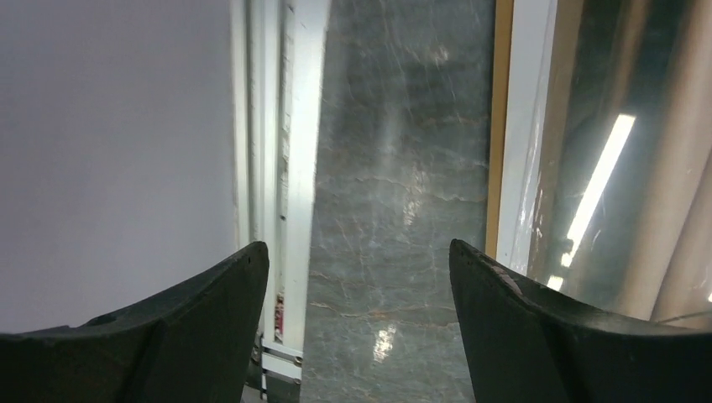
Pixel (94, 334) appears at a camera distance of 2.2 inches.
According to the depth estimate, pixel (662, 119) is 6.1 inches from the camera.
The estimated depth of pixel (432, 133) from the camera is 7.4 inches.
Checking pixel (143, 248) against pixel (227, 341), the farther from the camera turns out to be pixel (143, 248).
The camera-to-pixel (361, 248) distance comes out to 9.0 inches.
